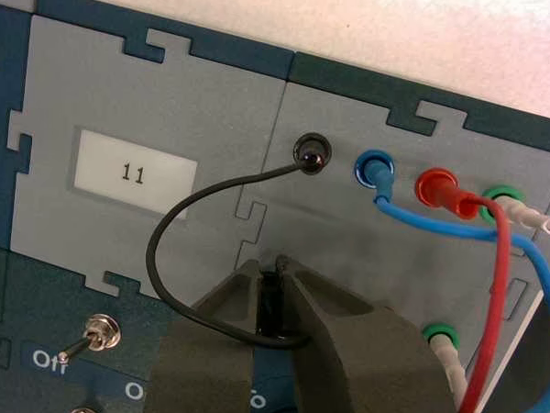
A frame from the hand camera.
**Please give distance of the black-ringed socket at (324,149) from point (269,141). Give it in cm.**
2 cm

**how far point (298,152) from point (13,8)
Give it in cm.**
12 cm

